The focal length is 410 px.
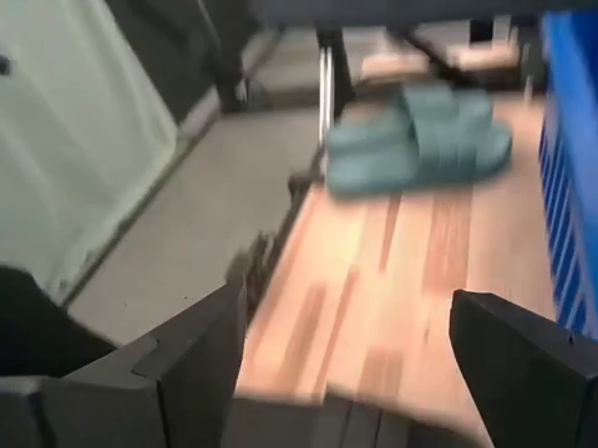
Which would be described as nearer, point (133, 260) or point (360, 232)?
point (360, 232)

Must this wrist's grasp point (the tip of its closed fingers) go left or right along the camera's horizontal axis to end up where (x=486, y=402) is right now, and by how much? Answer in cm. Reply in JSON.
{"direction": "right", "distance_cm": 2.7}

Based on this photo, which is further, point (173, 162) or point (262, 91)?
point (173, 162)

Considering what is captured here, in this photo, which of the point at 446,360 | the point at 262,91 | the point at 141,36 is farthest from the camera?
the point at 141,36

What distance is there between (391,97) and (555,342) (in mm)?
703

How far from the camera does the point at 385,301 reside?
1.443ft

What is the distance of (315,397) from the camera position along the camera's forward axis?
1.269 feet

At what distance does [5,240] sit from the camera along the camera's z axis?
5.833 ft

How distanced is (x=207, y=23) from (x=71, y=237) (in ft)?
6.028

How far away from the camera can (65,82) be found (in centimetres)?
199.1

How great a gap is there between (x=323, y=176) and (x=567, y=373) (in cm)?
55.9

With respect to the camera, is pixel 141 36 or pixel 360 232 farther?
pixel 141 36

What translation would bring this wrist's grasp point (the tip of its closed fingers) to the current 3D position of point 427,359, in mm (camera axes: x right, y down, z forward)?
(111, 110, 273)

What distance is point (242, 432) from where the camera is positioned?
363 mm

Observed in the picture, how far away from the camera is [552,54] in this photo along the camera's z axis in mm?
328

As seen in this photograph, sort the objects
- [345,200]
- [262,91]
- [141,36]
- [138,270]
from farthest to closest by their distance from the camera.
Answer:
[141,36]
[138,270]
[262,91]
[345,200]

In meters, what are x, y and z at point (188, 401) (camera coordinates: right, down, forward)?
(-0.019, 0.030, 0.068)

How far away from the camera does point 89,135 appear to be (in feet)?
6.937

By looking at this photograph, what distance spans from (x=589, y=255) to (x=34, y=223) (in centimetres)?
218.0

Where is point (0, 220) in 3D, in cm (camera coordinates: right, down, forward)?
(-129.2, -1.4, 175.9)

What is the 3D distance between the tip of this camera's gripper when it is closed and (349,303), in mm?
354

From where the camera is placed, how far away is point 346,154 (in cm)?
61.4

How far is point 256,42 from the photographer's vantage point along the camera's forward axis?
3.475 metres

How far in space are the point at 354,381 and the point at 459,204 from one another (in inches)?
10.35

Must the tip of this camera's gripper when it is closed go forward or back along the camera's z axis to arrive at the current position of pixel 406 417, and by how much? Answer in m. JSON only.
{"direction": "forward", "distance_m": 0.203}

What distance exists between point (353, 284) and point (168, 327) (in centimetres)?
40.7

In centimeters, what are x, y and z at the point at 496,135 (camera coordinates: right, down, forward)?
(26.8, -12.1, 54.0)
